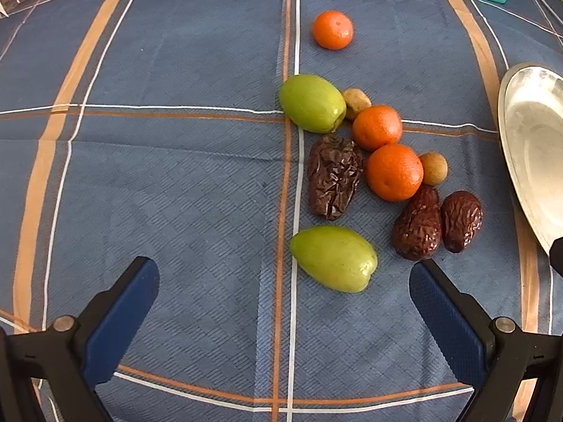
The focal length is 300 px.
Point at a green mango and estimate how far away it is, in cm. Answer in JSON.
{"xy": [332, 254], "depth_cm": 15.9}
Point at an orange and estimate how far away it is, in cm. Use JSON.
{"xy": [395, 172], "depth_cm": 17.9}
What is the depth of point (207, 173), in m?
0.21
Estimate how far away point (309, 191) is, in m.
0.19
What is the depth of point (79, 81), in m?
0.24
